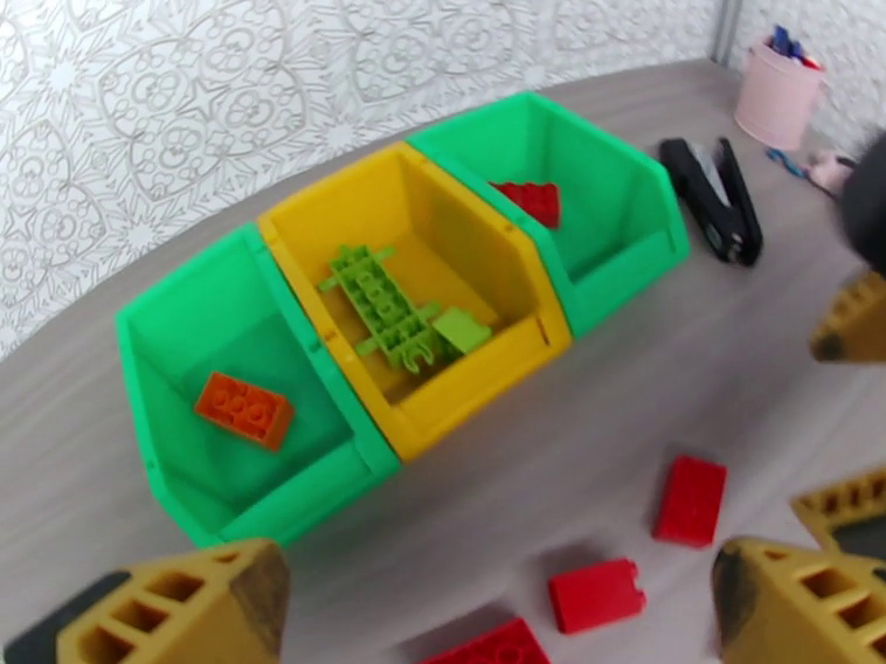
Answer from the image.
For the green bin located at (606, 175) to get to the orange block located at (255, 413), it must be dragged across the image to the left.
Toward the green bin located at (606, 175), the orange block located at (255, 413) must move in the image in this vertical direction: up.
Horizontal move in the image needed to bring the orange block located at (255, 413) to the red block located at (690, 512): right.
